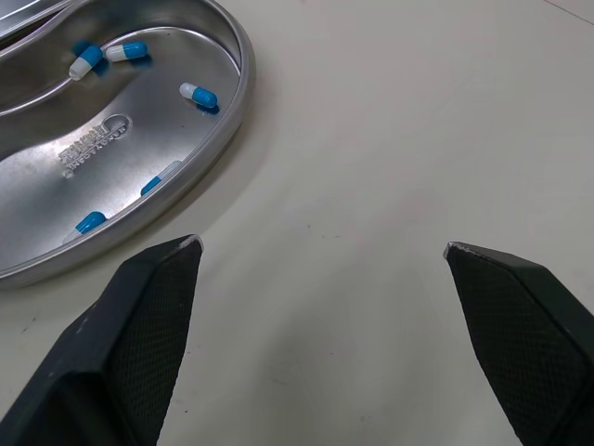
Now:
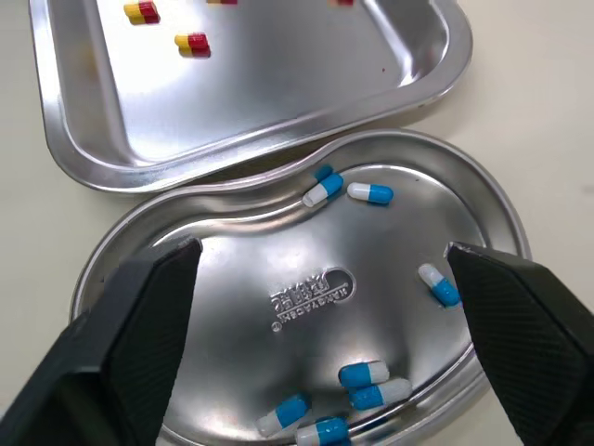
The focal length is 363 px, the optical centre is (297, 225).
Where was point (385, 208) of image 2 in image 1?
[146, 61]
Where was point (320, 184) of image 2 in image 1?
[80, 57]
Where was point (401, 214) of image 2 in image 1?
[160, 61]
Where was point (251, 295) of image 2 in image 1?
[39, 159]
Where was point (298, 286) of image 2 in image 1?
[80, 139]
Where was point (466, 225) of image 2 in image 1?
[215, 50]
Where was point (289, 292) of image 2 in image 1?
[73, 146]
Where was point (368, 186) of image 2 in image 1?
[120, 46]
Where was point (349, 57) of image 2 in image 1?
out of view
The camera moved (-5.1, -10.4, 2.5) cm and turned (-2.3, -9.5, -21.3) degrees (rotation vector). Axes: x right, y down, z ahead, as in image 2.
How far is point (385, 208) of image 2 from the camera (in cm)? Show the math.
Same point in image 1: (146, 61)
Lens distortion: small
Without the rotation = (146, 61) rotated by (2.3, 9.5, 21.3) degrees = (279, 18)
Shift in y = 18 - 208 = -190 px
Pixels from centre = 18 - 225 = -207 px
Depth = (focal length * move down - pixels from centre * move ahead) / shift = (363 * (-10.4) - (-207) * 2.5) / (-190) = (-3775.2 - (-517.5)) / (-190) = -3257.7 / (-190) = 17.1 cm
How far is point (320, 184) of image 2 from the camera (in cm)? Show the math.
Same point in image 1: (80, 57)
Lens distortion: small
Without the rotation = (80, 57) rotated by (2.3, 9.5, 21.3) degrees = (222, -3)
Shift in y = -3 - 184 = -187 px
Pixels from centre = -3 - 225 = -228 px
Depth = (focal length * move down - pixels from centre * move ahead) / shift = (363 * (-10.4) - (-228) * 2.5) / (-187) = (-3775.2 - (-570)) / (-187) = -3205.2 / (-187) = 17.1 cm
